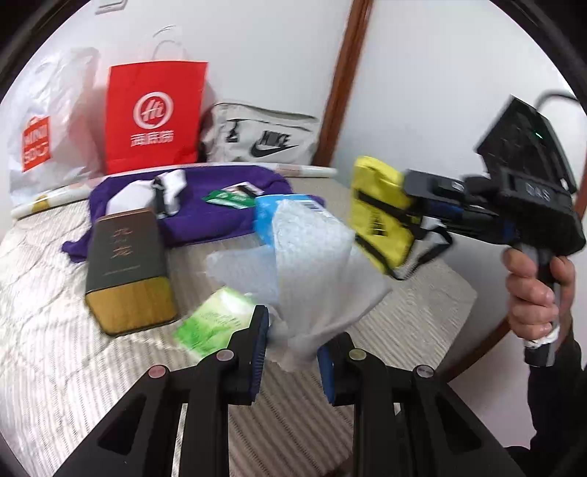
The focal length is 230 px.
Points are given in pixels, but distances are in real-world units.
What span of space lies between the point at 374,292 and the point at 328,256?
0.022m

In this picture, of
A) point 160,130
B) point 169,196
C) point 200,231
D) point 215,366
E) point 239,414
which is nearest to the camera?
point 215,366

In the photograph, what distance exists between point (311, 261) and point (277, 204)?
0.751 ft

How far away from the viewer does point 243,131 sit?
49.3 centimetres

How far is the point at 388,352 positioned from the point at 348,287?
190mm

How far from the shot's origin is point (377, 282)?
8.0 cm

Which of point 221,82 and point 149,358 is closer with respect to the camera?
point 149,358

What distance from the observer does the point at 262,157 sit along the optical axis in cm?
53.6

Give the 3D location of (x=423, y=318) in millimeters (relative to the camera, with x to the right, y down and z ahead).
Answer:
(190, 90, 271)

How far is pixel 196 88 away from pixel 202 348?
50.8 cm

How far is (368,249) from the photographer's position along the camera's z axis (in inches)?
7.83

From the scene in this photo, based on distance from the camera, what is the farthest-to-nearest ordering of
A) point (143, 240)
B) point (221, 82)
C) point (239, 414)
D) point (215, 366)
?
point (221, 82), point (143, 240), point (239, 414), point (215, 366)

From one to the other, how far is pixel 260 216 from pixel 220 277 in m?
0.106

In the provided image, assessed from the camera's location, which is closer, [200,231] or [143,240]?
[143,240]

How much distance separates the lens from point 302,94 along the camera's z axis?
0.638m

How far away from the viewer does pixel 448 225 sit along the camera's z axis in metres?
0.163

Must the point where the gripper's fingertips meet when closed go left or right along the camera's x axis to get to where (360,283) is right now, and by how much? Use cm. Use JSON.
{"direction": "right", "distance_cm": 2.6}

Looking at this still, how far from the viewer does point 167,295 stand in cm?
16.8

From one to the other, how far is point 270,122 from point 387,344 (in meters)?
0.564

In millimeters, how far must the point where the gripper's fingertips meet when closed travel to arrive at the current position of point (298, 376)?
87

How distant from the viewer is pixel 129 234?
17.7 cm

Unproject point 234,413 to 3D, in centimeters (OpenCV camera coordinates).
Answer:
(-4.2, 12.2, 13.9)

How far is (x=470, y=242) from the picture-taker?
457 mm

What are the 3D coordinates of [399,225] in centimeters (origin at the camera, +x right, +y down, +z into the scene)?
(8.4, -2.3, 15.8)

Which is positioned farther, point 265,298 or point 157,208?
point 157,208

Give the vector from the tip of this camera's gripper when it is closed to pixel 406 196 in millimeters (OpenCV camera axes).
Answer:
(78, -74, 2)

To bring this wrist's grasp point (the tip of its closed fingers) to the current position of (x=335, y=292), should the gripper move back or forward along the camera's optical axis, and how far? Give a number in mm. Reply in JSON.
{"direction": "back", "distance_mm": 53}
